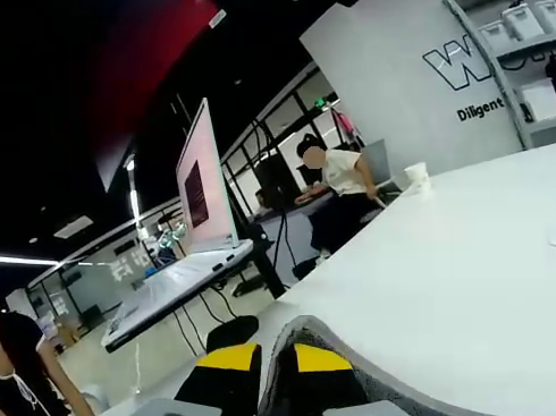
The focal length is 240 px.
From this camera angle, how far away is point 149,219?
15.857ft

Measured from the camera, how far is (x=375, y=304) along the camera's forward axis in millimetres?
267

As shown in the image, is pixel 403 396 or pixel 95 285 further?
pixel 95 285

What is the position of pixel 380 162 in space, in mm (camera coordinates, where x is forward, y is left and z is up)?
(1903, -877, 405)

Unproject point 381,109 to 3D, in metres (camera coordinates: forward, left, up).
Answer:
(2.205, -1.086, 1.061)

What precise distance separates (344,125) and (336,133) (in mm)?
1116

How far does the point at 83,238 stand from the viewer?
157.79 inches

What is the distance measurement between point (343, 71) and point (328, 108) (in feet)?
3.594

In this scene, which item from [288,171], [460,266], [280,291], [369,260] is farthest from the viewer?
[288,171]

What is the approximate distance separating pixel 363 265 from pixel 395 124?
2.301 meters

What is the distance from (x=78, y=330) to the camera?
3478mm

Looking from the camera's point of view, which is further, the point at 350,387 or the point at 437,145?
the point at 437,145

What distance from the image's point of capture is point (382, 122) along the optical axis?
225.5 cm

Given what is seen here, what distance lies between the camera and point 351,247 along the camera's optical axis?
515 millimetres

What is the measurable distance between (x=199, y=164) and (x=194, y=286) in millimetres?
231

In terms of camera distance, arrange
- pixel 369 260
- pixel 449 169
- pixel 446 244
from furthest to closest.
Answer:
pixel 449 169 → pixel 369 260 → pixel 446 244

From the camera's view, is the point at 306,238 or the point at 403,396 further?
the point at 306,238

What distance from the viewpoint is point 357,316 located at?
0.853 ft

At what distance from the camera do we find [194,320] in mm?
2645

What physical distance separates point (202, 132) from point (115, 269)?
17.439ft

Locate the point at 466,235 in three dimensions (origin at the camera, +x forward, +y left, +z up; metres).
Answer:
(0.288, -0.297, -0.032)

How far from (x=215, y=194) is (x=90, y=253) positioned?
553.3cm

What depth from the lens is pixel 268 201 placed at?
2.760 m
